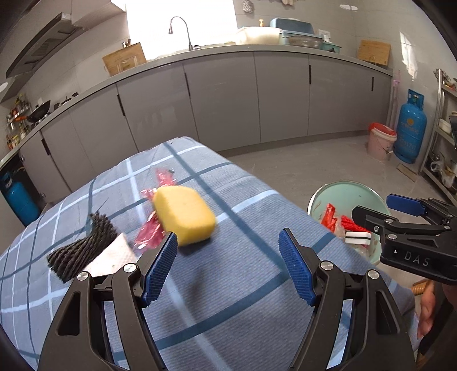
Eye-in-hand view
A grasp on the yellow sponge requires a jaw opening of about 7.3 centimeters.
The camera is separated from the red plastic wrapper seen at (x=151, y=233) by 17.2 centimeters.
